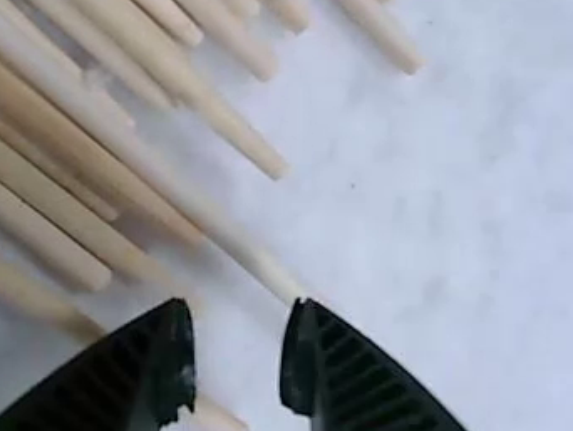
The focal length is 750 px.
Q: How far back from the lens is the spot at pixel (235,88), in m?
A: 0.156 m
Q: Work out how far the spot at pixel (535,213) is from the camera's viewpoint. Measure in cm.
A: 18.5 cm
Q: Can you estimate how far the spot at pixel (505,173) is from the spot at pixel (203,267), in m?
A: 0.077 m
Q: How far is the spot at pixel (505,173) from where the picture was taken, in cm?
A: 18.2 cm
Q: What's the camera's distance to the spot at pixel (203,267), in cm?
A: 15.3 cm
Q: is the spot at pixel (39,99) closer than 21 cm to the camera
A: yes
